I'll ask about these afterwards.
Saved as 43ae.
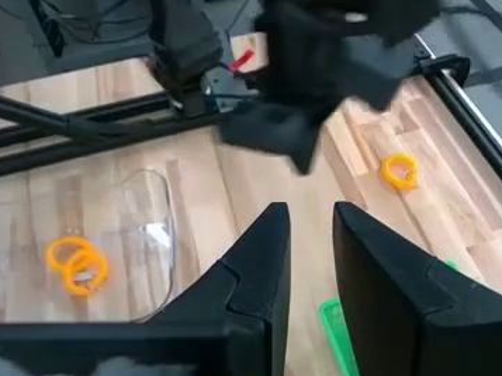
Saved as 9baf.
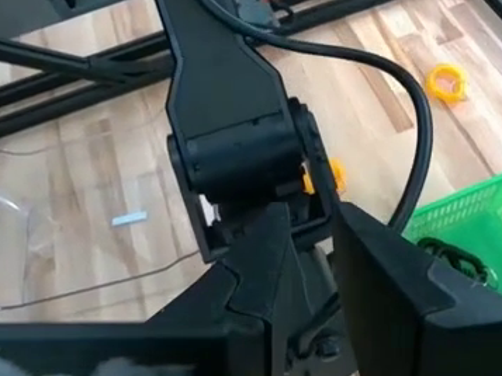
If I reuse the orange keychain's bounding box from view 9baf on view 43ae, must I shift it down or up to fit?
down

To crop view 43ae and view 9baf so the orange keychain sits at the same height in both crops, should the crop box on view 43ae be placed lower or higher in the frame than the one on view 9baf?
lower

